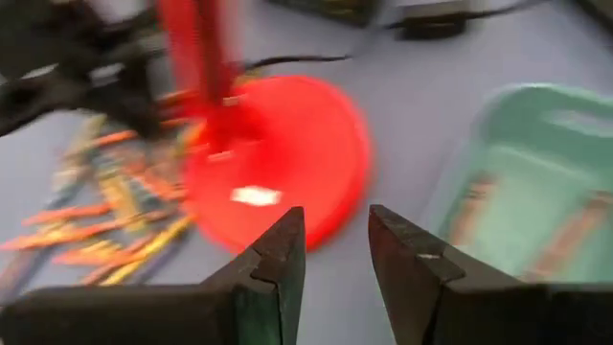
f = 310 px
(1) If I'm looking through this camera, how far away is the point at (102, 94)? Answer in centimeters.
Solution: Roughly 23.1 centimeters from the viewpoint.
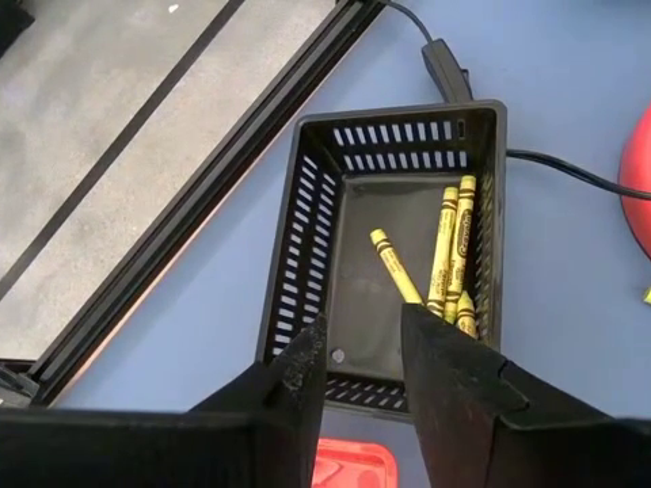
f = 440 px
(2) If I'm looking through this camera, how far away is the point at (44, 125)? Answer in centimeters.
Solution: Roughly 178.6 centimeters from the viewpoint.
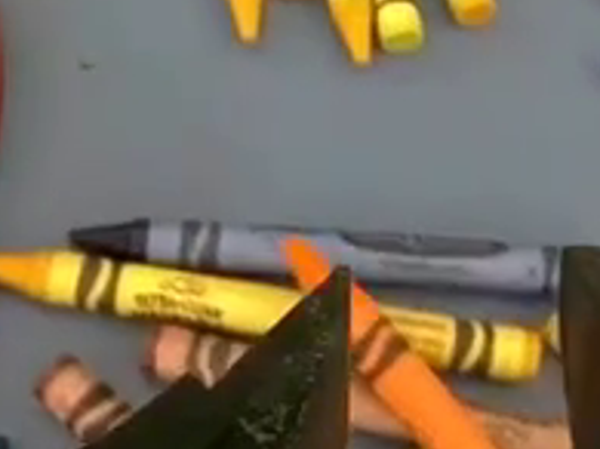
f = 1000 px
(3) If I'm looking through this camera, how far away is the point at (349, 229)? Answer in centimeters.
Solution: Roughly 17.6 centimeters from the viewpoint.
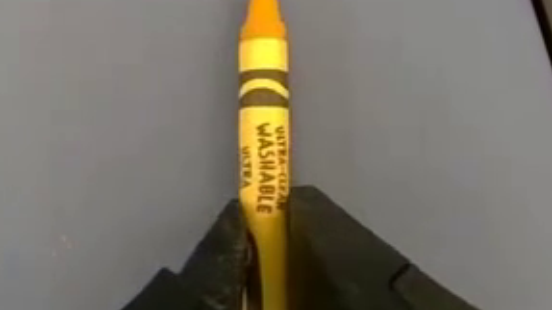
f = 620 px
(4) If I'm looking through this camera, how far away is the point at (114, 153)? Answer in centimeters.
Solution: Roughly 10.3 centimeters from the viewpoint.
